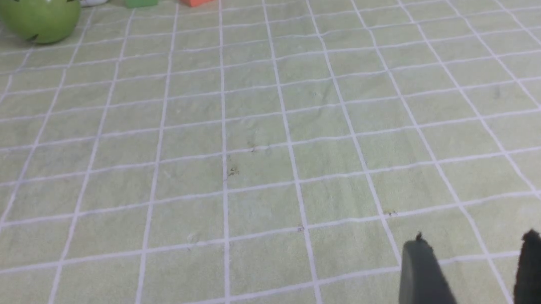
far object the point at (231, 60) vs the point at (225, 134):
point at (231, 60)
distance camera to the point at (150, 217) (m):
0.295
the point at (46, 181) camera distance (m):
0.334
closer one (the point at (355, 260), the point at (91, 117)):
point at (355, 260)
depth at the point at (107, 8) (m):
0.546
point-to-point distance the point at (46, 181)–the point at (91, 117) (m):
0.072
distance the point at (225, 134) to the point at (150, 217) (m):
0.088
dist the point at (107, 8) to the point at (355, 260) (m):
0.439
